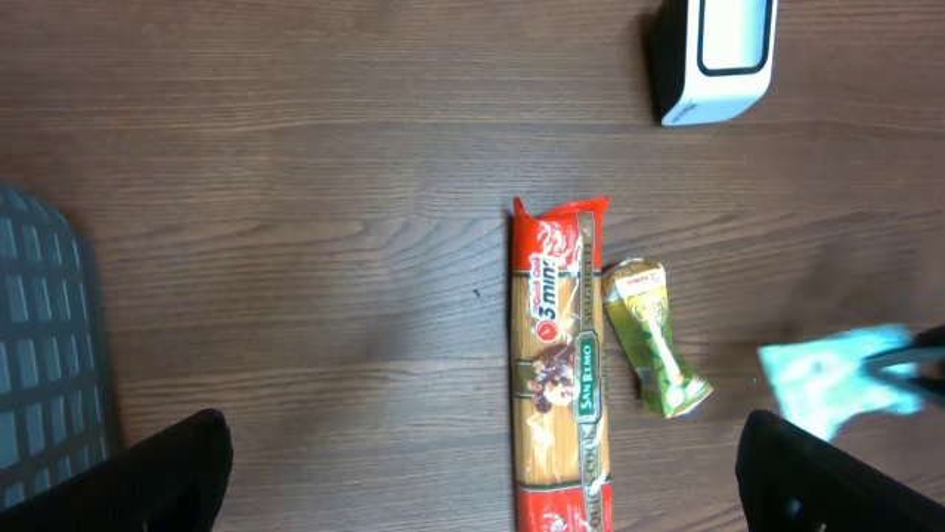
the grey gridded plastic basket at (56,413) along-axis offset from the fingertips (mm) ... 144
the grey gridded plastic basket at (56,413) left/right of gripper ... left
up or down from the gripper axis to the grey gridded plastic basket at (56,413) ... down
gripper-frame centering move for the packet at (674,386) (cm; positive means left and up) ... (-17, -19)
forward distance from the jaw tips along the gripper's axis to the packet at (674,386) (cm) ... 24
